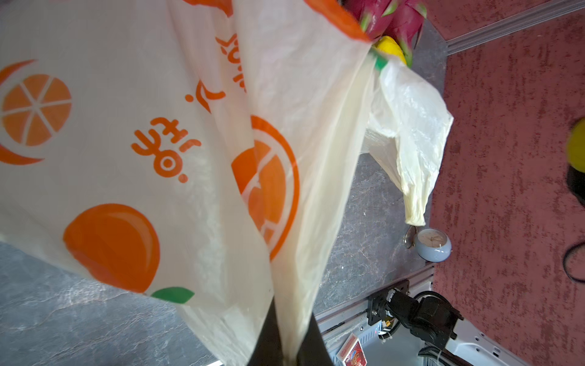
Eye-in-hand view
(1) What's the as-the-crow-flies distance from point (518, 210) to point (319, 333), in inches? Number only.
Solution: 33.1
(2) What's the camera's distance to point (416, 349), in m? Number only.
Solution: 0.714
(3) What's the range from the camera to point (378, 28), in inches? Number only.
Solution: 13.8
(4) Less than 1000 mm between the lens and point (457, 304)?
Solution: Yes
